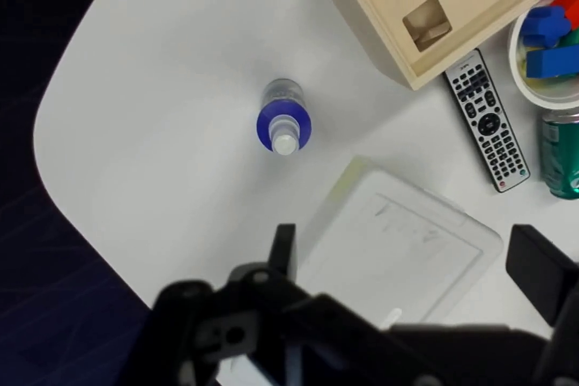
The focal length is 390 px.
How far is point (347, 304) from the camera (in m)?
0.483
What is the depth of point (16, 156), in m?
1.174
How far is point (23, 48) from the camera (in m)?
1.057
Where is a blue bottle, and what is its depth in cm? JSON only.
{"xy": [284, 125], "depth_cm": 33.6}
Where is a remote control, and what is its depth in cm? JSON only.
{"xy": [468, 76], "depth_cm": 48.5}
